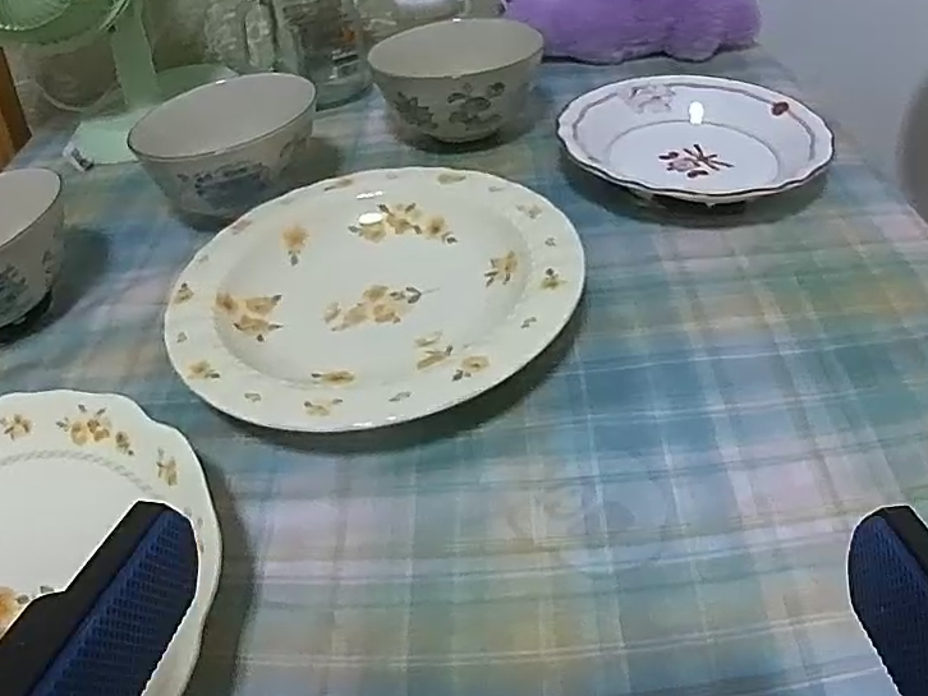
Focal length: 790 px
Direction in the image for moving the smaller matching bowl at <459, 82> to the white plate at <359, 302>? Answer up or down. Down
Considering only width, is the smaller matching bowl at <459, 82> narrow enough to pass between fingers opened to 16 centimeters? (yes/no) Yes
